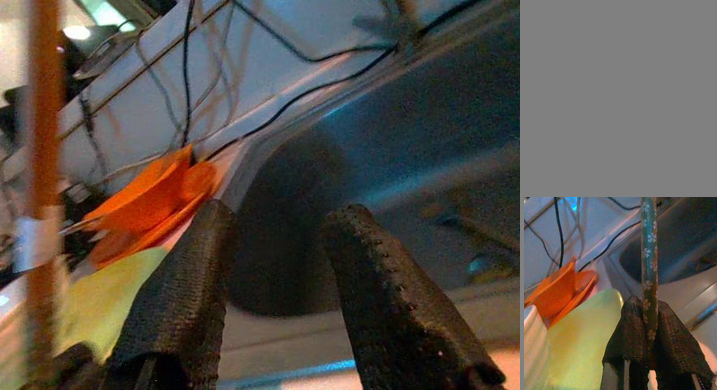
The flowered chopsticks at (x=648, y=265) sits 66 mm from the camera.
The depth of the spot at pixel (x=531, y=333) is 142 mm.
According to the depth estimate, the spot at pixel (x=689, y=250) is 472 mm from the camera.
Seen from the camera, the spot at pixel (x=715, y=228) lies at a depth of 456 mm.
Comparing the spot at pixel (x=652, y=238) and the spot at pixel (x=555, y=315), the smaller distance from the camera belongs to the spot at pixel (x=652, y=238).
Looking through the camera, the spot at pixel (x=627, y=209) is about 495 mm away.
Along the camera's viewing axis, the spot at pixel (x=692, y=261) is 478 mm out.
